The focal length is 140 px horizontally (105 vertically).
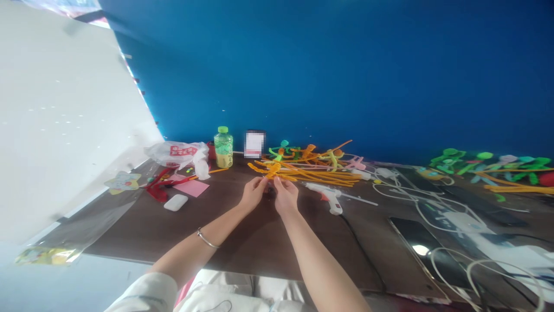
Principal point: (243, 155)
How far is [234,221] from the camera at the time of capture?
0.298 m

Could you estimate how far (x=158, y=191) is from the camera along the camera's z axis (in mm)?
414

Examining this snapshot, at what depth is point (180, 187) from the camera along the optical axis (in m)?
0.441

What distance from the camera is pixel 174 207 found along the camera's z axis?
0.359 metres

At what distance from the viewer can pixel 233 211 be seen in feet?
1.023

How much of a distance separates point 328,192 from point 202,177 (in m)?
0.398

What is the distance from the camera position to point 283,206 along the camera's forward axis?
32.3 cm

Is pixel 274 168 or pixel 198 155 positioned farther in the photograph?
pixel 198 155

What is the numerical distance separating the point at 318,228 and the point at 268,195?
0.515 feet

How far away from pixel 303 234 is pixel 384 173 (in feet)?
1.714

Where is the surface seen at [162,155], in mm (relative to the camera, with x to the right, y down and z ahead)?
(-297, -1, 507)

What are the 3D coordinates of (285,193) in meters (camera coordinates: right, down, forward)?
(0.102, 0.123, 0.338)

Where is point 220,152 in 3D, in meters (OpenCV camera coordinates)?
(-0.080, -0.012, 0.473)

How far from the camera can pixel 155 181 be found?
0.449 m

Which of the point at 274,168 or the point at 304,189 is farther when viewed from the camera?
the point at 304,189

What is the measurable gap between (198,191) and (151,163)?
214 mm

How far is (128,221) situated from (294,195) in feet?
1.352

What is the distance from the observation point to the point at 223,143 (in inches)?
17.58

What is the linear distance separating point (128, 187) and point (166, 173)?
0.391 feet

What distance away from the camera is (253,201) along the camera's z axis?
335 millimetres
